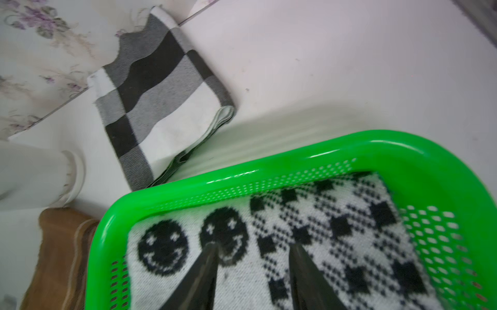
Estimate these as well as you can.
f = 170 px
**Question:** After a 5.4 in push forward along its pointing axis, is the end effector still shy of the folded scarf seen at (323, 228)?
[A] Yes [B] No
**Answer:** B

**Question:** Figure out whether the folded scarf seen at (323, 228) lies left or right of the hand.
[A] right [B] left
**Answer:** A

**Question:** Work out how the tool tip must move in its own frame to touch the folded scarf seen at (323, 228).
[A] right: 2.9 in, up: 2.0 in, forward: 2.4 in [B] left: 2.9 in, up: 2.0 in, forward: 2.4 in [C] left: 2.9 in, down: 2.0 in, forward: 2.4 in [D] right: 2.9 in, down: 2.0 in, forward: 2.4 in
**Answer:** D

